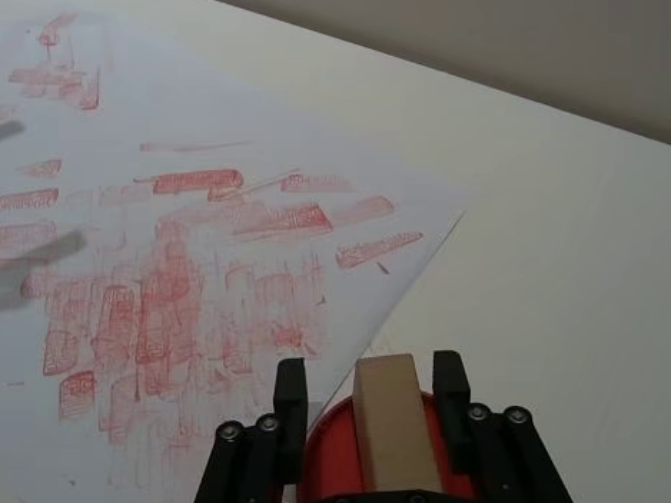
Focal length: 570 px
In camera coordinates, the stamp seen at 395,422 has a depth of 175 millimetres.
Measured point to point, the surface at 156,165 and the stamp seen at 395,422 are 180 millimetres apart.
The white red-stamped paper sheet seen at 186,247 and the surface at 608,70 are 235 millimetres apart.
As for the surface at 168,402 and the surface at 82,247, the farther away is the surface at 82,247.
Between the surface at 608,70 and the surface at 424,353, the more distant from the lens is the surface at 608,70.
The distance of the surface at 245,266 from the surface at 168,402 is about 66 millimetres.
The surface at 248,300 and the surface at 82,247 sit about 80 millimetres from each other.
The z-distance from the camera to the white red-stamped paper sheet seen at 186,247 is 254 millimetres.
